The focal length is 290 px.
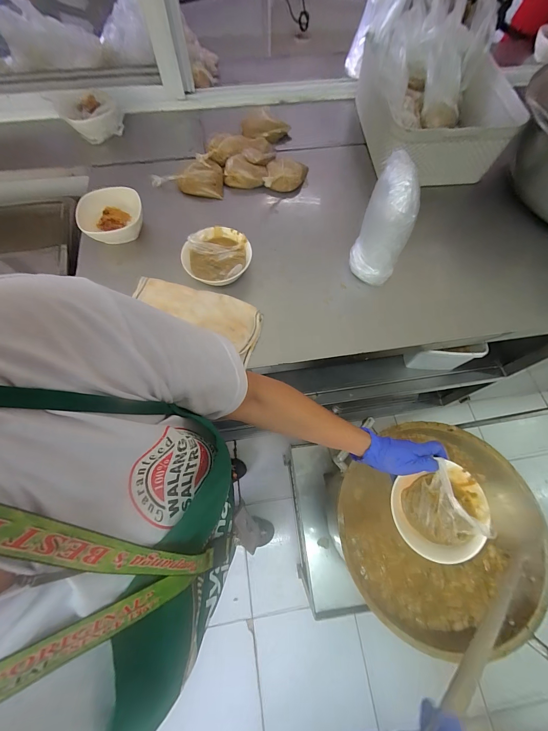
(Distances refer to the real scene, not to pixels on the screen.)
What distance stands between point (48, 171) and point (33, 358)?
90.4cm

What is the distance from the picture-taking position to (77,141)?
768mm

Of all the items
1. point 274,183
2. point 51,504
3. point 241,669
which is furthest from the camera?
point 241,669

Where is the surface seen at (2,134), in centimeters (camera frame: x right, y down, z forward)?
(-74.2, -63.1, 78.7)

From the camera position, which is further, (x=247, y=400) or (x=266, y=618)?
(x=266, y=618)

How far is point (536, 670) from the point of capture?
108.8 centimetres

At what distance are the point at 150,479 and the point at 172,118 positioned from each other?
3.477 ft

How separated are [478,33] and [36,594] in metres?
1.240

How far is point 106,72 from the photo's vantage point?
2.518 ft

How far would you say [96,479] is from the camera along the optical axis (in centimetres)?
18.0

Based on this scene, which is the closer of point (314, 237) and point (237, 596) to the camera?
point (314, 237)

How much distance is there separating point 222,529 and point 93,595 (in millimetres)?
192

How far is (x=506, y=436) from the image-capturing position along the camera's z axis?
59.61 inches

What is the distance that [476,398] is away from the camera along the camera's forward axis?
1223mm

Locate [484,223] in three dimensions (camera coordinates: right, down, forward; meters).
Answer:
(0.535, -0.360, 0.732)

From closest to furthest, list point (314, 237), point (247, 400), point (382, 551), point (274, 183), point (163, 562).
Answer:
point (163, 562) → point (247, 400) → point (382, 551) → point (274, 183) → point (314, 237)

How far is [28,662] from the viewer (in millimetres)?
149

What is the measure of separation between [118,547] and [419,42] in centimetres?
112.6

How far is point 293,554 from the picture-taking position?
1.204 metres

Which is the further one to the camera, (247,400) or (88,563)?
(247,400)

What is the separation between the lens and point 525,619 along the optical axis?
1.738 feet

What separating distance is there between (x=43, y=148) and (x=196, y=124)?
0.428 m

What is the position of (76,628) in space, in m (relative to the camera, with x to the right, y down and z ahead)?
(-0.117, 0.155, 0.171)
